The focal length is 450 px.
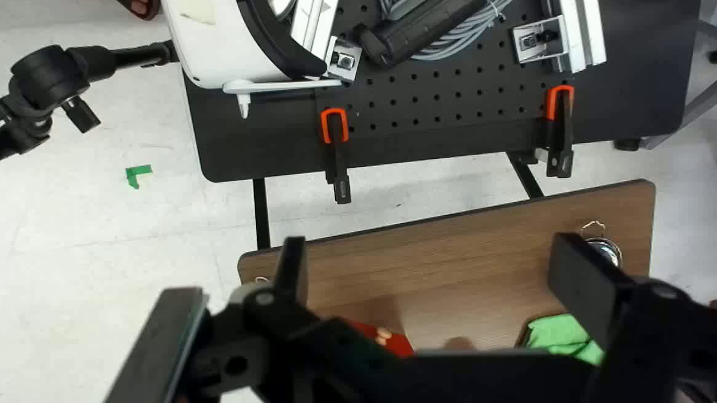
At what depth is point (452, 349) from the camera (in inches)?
28.71

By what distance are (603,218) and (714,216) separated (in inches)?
46.56

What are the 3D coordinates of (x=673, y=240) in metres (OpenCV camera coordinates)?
(1.066, 0.131, 1.537)

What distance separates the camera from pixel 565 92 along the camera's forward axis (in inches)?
20.63

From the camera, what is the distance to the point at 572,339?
0.73 meters

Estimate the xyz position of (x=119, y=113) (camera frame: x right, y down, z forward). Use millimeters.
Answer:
(-645, -237, 1209)

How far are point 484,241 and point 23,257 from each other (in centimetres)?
133.8

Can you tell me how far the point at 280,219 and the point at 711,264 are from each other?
149.2cm

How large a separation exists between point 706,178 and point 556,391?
1771mm

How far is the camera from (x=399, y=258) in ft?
2.19

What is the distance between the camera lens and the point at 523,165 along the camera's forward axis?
108.6 centimetres

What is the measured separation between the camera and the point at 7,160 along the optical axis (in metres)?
1.21

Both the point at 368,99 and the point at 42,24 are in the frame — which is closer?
the point at 368,99

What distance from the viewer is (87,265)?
53.07 inches

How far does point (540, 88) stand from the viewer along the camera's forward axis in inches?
21.12

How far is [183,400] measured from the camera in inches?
3.32

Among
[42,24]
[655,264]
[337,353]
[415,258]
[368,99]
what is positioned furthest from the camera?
[655,264]

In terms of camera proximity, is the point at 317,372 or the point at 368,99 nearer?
the point at 317,372

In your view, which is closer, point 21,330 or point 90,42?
point 90,42

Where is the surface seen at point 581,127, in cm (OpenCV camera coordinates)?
(28.1, -9.3, 57.1)

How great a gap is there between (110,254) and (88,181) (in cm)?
23.4

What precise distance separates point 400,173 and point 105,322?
1.04 m

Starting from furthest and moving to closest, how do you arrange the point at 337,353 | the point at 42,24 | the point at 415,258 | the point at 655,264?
the point at 655,264
the point at 42,24
the point at 415,258
the point at 337,353
